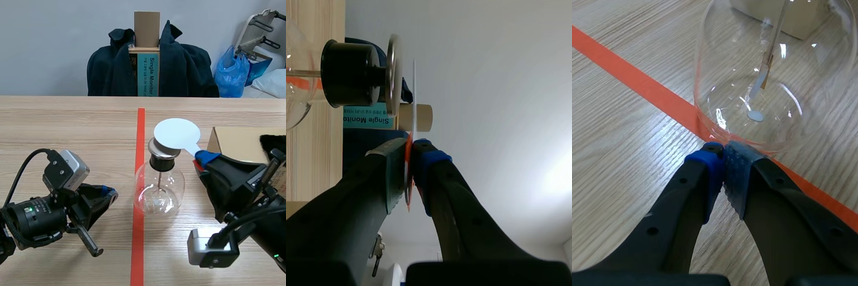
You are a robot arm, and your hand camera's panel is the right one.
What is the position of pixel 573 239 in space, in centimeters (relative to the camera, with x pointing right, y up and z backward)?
(-8.2, -5.6, -14.6)

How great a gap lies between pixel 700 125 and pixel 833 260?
13.9 centimetres

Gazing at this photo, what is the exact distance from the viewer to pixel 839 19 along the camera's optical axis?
0.281 meters

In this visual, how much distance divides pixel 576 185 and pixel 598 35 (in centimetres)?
15.8

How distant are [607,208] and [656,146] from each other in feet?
0.173

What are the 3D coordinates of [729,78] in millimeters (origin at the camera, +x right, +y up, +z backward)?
(13, 55, -222)

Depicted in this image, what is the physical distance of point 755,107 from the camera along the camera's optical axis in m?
0.207

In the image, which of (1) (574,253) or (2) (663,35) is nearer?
(1) (574,253)

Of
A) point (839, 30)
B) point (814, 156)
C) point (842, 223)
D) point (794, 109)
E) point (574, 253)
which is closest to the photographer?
point (842, 223)

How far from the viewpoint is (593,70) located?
0.720ft

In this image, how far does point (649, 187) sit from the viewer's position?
0.166 m

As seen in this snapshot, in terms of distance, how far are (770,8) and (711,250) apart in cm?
24.3

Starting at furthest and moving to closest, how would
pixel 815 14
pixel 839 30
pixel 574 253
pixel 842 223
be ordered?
pixel 839 30 > pixel 815 14 > pixel 574 253 > pixel 842 223

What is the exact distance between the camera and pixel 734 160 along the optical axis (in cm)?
13.5

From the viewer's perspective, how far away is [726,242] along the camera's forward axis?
14.9 cm

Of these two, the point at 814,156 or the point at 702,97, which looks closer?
the point at 814,156

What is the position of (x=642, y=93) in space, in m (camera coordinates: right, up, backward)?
(-0.059, 0.040, -0.209)

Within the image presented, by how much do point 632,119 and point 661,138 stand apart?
0.094ft

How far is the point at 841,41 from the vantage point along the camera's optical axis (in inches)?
10.24

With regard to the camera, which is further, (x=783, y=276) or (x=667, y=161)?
(x=667, y=161)

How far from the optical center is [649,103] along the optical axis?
0.203m

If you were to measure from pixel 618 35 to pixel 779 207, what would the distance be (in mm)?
230

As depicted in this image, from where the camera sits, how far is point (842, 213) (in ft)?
0.539
